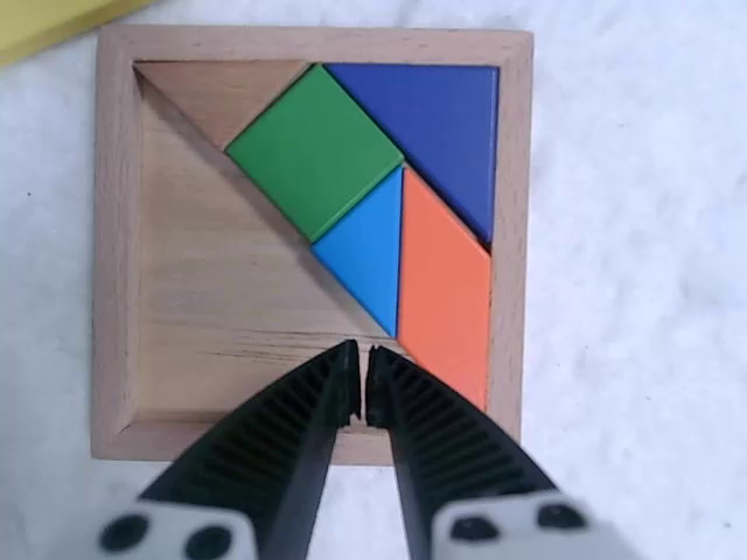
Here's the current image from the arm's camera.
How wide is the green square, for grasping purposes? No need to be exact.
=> 34 mm.
